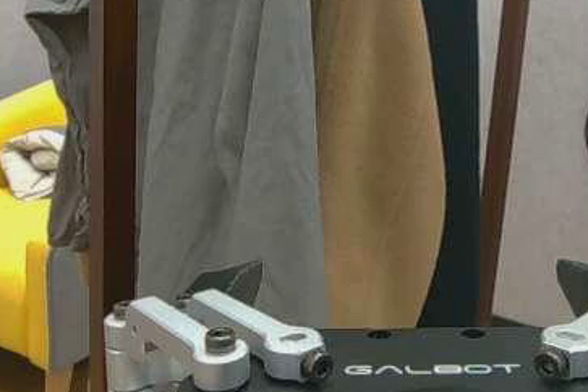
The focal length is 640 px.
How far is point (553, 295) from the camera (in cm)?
202.8
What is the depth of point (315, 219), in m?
0.52
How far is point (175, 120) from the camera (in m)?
0.60
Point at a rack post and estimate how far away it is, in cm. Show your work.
Location: (112, 52)
Endpoints: (89, 118), (134, 118)
Apparent span = 134 - 89 = 45 px
Actual span ≈ 4.5 cm
Distance = focal length × actual span / apparent span = 640 × 4.5 / 45 = 64.0 cm
